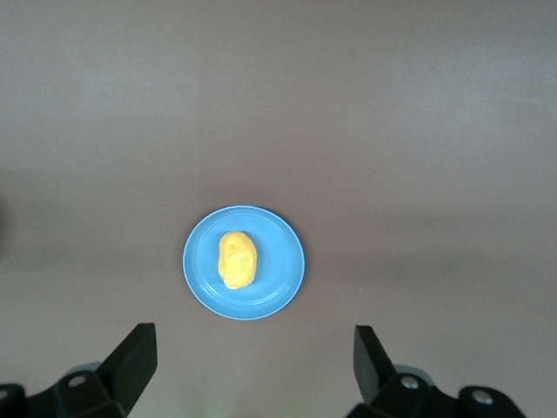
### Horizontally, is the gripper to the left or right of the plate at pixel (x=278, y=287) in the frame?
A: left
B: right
A

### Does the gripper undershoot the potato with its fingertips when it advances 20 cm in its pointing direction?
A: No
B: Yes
B

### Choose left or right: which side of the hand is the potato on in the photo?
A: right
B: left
B

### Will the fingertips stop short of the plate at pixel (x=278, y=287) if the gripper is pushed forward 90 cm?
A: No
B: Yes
A

